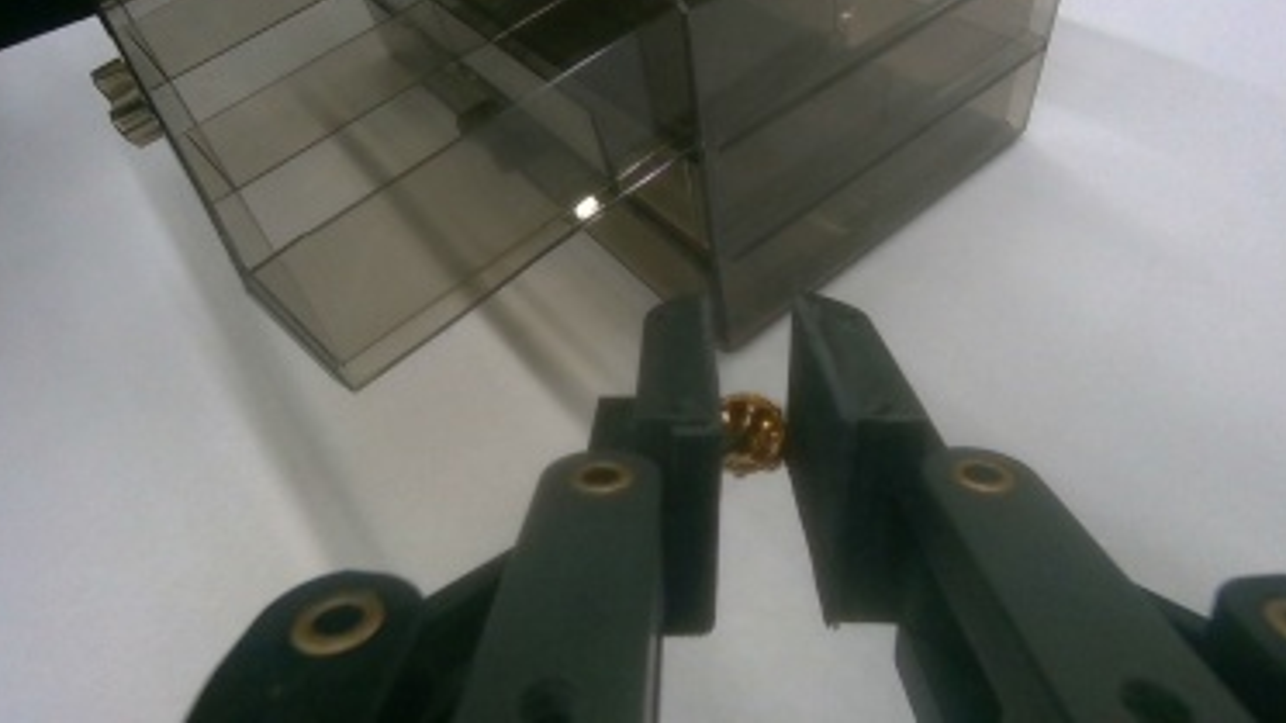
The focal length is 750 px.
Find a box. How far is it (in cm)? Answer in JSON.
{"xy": [852, 50], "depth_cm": 16.8}
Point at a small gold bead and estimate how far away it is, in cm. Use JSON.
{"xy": [748, 434], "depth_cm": 8.8}
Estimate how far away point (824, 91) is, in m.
0.170
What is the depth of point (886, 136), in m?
0.197
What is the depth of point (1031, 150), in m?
0.248
